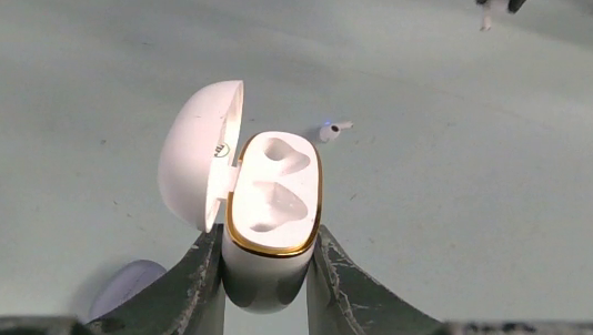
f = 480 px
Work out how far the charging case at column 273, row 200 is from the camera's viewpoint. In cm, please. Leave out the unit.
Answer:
12
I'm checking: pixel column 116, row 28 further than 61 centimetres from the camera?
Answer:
no
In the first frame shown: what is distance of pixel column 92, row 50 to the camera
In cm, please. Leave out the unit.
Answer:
43
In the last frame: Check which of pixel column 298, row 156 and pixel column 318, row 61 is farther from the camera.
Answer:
pixel column 318, row 61
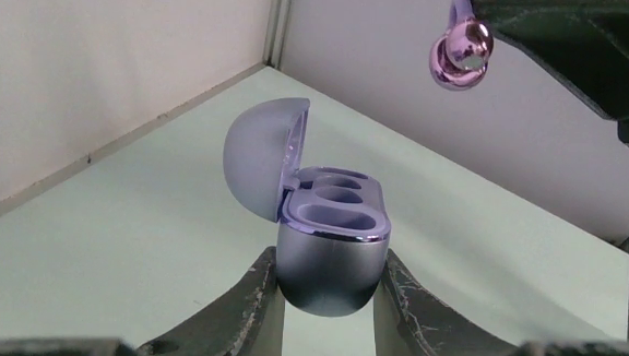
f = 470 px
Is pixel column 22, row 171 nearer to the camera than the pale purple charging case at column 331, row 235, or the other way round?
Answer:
pale purple charging case at column 331, row 235
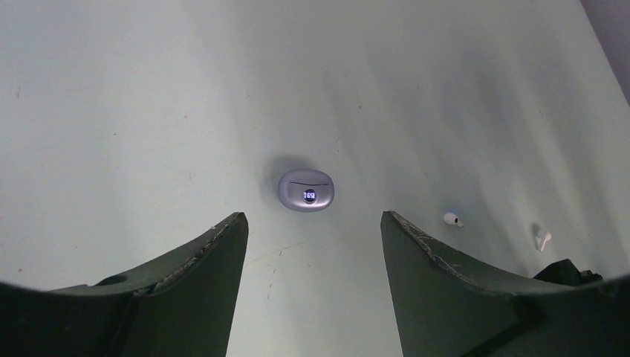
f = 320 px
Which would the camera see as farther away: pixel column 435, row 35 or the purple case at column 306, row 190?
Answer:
pixel column 435, row 35
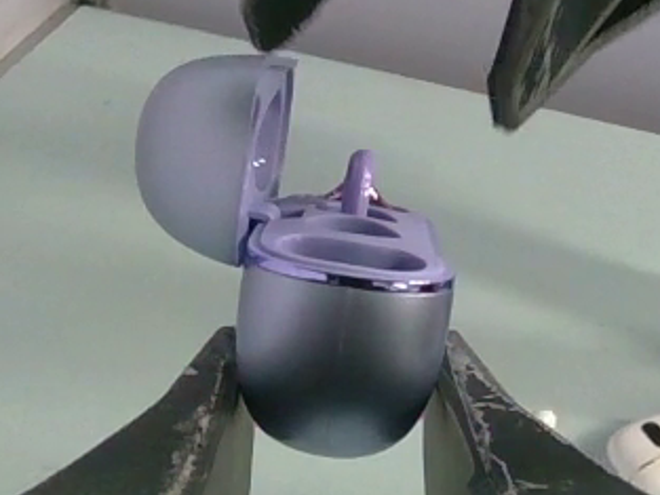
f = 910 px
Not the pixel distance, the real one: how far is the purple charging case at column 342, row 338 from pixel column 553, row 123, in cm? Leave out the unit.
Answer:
72
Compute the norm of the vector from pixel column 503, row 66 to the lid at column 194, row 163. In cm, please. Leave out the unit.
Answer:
7
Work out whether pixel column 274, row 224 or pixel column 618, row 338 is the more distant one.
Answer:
pixel column 618, row 338
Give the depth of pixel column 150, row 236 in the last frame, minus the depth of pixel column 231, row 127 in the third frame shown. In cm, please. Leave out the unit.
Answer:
29
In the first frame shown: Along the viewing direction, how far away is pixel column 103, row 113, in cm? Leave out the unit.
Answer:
41
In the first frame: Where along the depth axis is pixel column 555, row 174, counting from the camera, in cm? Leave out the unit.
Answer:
40
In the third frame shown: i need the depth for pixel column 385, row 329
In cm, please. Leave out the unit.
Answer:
37
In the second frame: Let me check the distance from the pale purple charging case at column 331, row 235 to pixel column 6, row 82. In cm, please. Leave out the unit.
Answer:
52
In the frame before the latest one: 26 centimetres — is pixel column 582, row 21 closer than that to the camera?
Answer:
no
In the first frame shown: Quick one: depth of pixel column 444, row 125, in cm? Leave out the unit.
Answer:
42
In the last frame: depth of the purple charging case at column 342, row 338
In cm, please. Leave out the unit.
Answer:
11
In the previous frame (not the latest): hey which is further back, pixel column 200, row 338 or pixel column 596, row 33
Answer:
pixel column 596, row 33
